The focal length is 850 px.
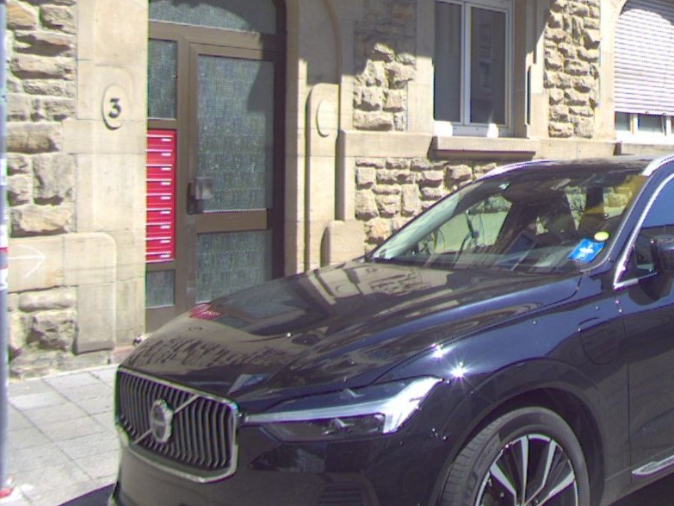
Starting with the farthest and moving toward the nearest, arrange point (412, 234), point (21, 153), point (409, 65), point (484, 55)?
point (484, 55)
point (409, 65)
point (21, 153)
point (412, 234)

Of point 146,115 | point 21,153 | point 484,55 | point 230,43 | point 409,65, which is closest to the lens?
point 21,153

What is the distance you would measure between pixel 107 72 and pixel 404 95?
106 inches

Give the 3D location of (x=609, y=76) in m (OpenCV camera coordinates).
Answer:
(3.20, -1.98, 9.59)

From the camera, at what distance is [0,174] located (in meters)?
6.05

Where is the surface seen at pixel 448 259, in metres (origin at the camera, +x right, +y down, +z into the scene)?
(0.57, 0.03, 4.39)

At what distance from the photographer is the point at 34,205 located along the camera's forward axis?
20.3 ft

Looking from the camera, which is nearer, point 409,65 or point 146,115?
point 146,115

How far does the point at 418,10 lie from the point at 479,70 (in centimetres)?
157

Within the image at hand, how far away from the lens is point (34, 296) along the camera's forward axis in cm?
619

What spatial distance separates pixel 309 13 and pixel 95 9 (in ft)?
5.88

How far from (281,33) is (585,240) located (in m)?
4.57

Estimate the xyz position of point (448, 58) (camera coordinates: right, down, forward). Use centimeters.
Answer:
(118, -196, 883)

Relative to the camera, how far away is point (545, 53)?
29.3ft

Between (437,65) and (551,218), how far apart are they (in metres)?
4.23

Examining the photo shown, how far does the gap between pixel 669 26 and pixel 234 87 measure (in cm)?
636

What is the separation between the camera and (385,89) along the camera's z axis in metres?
7.78

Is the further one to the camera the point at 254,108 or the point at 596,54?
the point at 596,54

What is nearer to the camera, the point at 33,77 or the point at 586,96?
the point at 33,77

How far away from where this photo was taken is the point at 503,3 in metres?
8.83

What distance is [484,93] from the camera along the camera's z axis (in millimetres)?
9222

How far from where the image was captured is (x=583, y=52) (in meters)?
9.27

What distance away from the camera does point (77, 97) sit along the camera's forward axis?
6269mm
